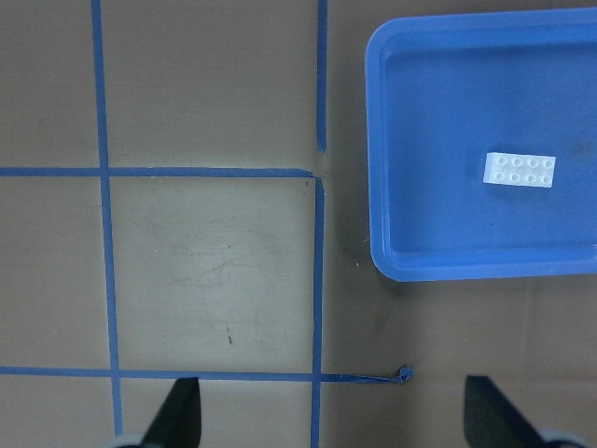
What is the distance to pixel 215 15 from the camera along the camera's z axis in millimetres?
457

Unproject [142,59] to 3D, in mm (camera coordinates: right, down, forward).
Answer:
(-171, -179, 465)

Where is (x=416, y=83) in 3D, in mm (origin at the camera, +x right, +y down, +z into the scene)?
(123, -152, 461)

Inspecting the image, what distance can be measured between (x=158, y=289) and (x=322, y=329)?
196 millimetres

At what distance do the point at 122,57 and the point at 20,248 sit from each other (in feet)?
0.815

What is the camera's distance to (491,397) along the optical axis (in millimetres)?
128

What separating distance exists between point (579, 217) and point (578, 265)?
0.058m

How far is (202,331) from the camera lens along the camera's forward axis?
507mm

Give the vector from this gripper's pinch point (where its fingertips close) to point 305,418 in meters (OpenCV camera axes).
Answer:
(-0.007, 0.174, 0.359)

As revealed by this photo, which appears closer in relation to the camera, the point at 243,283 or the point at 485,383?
the point at 485,383

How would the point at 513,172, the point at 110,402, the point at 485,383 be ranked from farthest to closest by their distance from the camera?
the point at 110,402
the point at 513,172
the point at 485,383

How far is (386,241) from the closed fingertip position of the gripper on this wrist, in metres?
0.329

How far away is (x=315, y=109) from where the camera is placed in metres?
0.469

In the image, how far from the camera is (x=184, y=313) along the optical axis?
19.86 inches

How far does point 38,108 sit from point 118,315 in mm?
248

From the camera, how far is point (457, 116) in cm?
46.5

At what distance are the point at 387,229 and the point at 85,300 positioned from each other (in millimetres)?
359

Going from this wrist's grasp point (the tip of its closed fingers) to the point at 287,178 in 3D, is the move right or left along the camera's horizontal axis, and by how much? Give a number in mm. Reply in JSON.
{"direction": "left", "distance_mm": 27}

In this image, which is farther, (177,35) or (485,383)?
(177,35)

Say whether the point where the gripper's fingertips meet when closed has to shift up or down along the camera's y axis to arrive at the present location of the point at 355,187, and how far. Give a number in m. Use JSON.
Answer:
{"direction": "up", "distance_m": 0.100}

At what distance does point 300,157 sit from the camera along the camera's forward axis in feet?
1.562

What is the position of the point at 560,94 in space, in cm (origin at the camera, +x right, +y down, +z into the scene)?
(27.6, -14.0, 45.9)

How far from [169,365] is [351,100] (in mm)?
370

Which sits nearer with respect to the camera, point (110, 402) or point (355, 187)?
point (355, 187)

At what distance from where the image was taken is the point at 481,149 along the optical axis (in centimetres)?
46.9

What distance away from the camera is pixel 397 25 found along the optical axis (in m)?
0.425

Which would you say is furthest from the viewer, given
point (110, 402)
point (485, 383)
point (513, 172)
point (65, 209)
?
point (110, 402)
